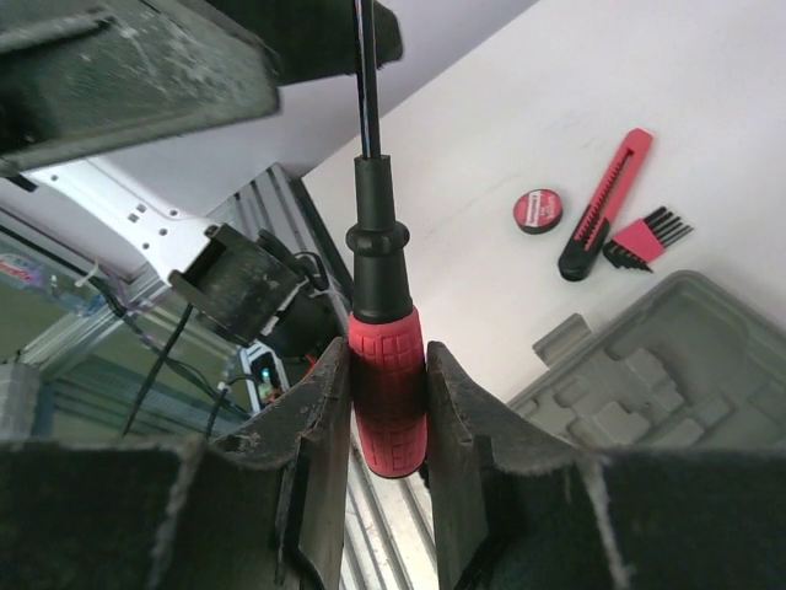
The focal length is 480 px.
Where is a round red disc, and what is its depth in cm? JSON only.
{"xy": [538, 209], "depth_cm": 42.8}
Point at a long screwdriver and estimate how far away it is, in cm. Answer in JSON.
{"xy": [386, 338], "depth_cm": 12.5}
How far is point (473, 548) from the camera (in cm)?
6.6
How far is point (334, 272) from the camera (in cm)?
53.1
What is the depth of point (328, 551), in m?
0.08
